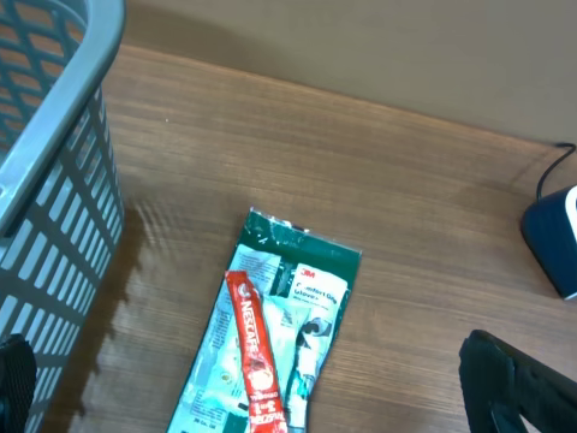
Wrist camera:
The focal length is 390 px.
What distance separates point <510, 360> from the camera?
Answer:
roughly 8.1 cm
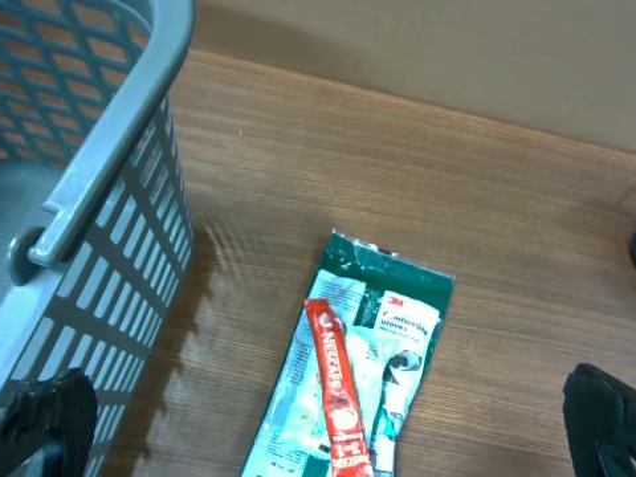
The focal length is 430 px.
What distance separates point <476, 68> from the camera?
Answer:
roughly 48.5 cm
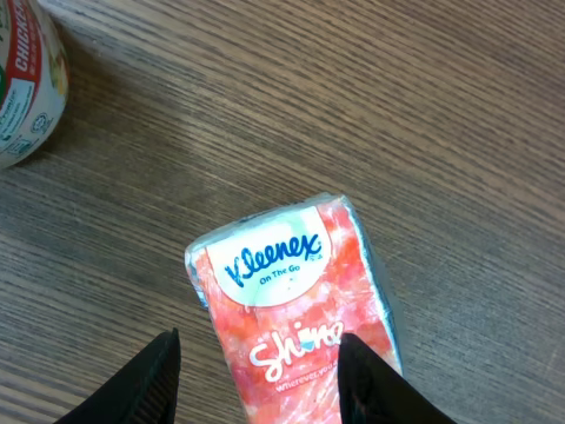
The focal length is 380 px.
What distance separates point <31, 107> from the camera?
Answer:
roughly 10.3 cm
